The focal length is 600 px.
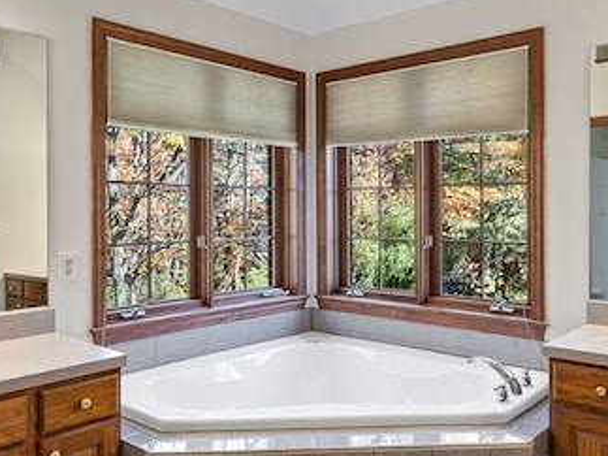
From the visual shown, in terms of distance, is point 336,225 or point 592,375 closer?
point 592,375

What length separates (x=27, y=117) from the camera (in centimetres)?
254

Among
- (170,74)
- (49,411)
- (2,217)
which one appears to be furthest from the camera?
(170,74)

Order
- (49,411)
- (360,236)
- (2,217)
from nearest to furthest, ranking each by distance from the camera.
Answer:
(49,411)
(2,217)
(360,236)

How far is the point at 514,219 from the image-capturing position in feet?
10.2

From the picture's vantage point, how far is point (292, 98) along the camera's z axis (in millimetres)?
3767

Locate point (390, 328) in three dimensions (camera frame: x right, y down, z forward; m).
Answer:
(0.50, 0.58, 3.46)

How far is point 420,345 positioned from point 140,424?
1640 mm

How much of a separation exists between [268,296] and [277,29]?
1.63m

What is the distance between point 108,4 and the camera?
9.28ft

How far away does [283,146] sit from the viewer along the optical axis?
375cm

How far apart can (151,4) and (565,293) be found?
2.47 metres

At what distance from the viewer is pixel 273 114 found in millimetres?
3639

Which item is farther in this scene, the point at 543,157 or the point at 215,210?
the point at 215,210

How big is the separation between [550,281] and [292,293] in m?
1.56

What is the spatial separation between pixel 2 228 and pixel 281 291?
1.75m

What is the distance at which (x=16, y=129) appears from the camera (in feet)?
8.21

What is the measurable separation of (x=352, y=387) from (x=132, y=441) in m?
1.38

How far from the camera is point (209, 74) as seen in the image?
328 centimetres

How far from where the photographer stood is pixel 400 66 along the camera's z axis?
3.42 metres

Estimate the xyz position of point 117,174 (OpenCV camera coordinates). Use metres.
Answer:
(-0.93, -0.27, 3.02)

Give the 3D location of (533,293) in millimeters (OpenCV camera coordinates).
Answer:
(1134, 320, 2945)

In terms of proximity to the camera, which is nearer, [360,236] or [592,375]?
[592,375]
